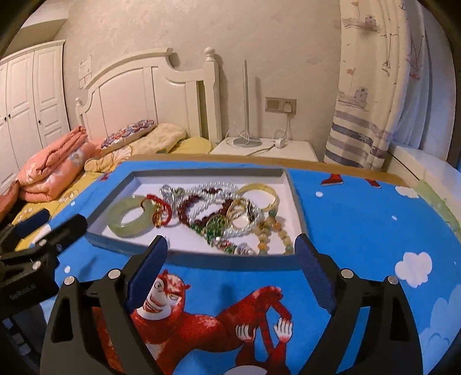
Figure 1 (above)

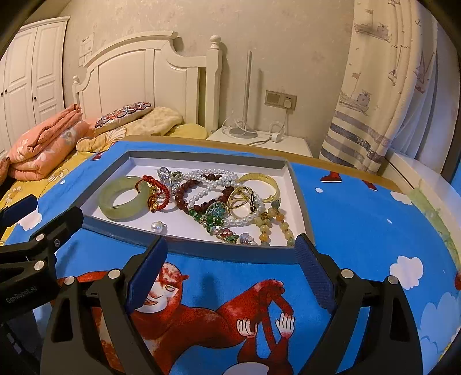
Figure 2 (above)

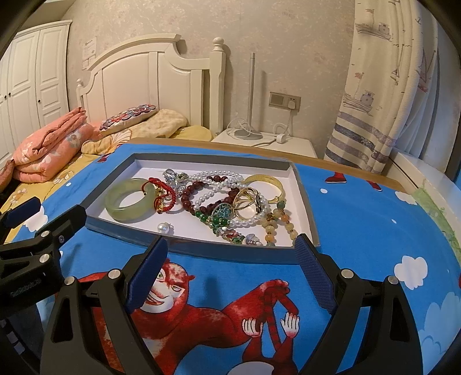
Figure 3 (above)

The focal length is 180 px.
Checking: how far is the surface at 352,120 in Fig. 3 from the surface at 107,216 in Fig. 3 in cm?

about 81.5 cm

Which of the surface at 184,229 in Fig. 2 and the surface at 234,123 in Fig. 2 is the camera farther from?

the surface at 234,123 in Fig. 2

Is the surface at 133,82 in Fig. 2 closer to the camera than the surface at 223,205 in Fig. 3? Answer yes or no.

no

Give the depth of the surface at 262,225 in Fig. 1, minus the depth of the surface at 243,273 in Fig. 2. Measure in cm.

5.1 cm

